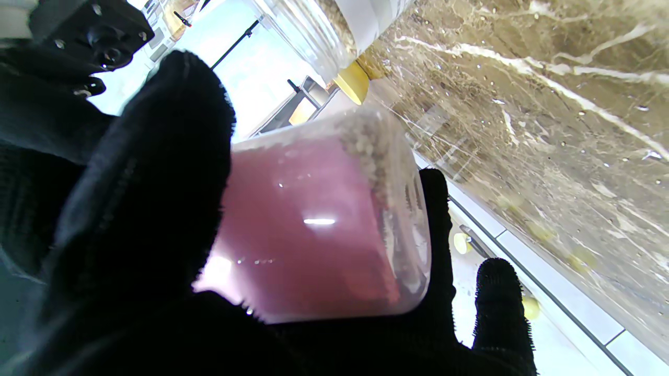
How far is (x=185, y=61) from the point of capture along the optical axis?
2.59 inches

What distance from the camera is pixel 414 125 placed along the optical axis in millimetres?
455

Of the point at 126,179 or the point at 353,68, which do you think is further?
the point at 353,68

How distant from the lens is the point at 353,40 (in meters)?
0.126

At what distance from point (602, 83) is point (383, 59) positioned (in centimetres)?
24.5

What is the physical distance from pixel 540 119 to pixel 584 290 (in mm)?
348

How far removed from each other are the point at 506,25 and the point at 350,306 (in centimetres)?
16.0

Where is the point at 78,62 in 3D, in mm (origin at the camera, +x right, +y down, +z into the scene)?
(-146, -73, 158)

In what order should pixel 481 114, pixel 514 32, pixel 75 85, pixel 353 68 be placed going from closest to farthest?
1. pixel 514 32
2. pixel 75 85
3. pixel 481 114
4. pixel 353 68

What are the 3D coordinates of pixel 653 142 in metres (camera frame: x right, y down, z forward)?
(0.144, -0.023, 0.128)

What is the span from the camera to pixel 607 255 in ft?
0.838

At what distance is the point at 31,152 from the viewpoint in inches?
4.76

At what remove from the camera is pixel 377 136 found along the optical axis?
77mm

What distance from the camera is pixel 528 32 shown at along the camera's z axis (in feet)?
0.456

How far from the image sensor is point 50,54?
14.8 centimetres

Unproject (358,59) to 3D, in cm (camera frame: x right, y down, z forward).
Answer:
(3.0, -19.8, 42.4)

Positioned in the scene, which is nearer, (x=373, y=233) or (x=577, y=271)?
(x=373, y=233)

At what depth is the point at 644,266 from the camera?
0.217 metres

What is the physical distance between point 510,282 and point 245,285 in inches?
4.84

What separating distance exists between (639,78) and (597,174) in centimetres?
8.9

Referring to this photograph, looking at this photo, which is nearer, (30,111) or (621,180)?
(30,111)

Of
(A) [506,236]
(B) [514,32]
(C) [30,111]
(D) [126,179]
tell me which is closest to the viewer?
(D) [126,179]

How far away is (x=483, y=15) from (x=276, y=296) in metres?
0.176
